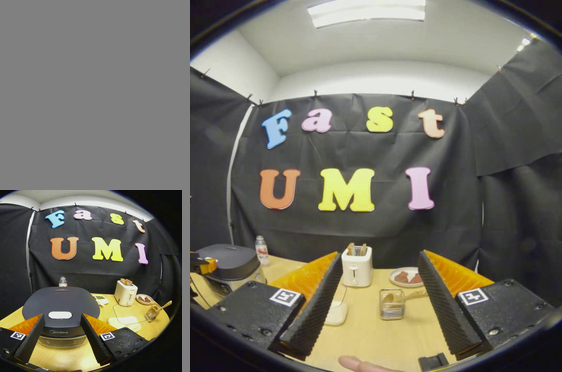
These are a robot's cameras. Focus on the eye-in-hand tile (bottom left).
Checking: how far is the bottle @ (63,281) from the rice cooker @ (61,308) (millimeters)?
413 mm
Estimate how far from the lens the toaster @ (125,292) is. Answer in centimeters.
51.0 cm
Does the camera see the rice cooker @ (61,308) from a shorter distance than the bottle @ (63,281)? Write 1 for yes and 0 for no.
1
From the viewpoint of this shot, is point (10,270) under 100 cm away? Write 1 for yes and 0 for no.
1
